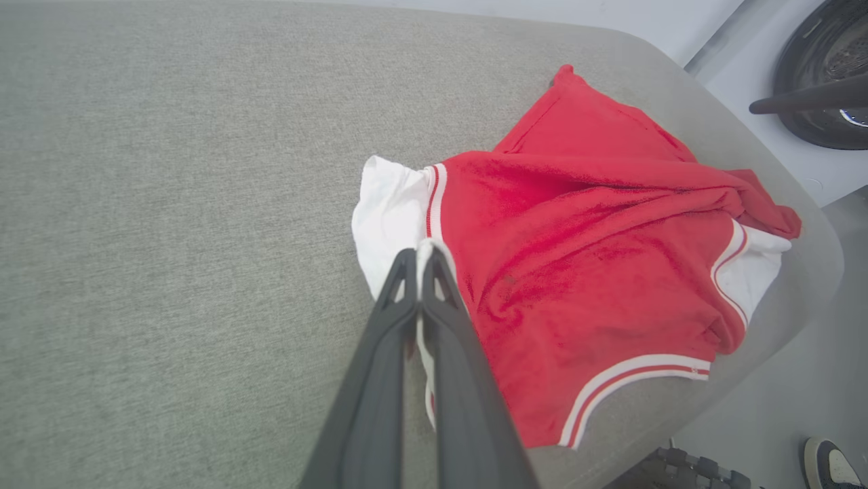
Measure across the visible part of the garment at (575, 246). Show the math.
Physical size ≈ 23.8 cm
Opposite edges: (478, 151), (708, 375)
Apparent size = sqrt((708 - 478)^2 + (375 - 151)^2) = 321 px
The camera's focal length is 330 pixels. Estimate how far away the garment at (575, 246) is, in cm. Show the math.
Depth = focal length * physical size / apparent size = 330 * 23.8 / 321 = 24.5 cm
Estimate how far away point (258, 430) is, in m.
0.153
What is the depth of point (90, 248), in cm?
16.8
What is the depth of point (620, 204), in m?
0.267
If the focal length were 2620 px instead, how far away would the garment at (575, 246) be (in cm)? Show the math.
Depth = focal length * physical size / apparent size = 2620 * 23.8 / 321 = 194.3 cm
